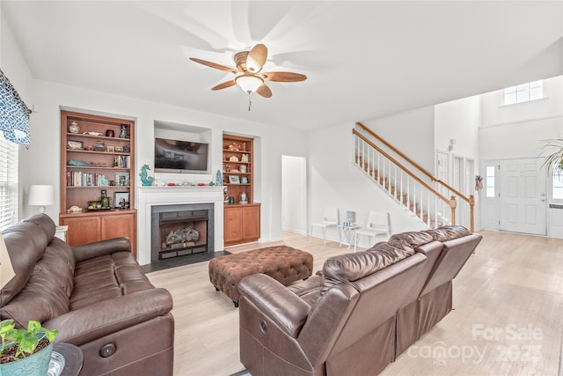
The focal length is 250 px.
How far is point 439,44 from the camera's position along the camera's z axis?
2.50 m

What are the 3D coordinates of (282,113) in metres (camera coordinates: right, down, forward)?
(0.03, -1.45, 4.88)

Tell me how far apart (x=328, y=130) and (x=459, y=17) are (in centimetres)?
402

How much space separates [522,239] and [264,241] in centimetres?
582

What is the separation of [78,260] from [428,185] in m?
5.58

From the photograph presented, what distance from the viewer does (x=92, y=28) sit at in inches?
88.8

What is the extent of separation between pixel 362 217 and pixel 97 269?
15.3 ft

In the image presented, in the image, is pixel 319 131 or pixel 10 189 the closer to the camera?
pixel 10 189

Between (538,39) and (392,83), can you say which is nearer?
(538,39)

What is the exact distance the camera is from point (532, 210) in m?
6.17

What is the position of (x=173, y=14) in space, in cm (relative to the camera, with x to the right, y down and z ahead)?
(-89, -143, 207)

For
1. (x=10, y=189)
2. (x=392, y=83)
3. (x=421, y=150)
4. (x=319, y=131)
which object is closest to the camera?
(x=10, y=189)

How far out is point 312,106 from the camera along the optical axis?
4523 millimetres

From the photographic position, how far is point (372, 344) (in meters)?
1.61

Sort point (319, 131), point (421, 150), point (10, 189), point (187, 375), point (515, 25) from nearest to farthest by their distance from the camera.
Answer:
point (187, 375) → point (515, 25) → point (10, 189) → point (421, 150) → point (319, 131)

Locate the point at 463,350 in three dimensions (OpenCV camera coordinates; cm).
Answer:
(145, 129, 200)

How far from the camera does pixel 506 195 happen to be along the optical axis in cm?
660

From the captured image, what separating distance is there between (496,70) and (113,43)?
4323 millimetres

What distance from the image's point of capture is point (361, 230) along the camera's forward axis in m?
5.26

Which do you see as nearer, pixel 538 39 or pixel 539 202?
pixel 538 39

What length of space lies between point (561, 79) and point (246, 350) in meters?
8.69

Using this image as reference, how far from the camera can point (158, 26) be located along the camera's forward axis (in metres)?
2.23

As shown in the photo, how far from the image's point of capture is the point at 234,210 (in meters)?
5.35
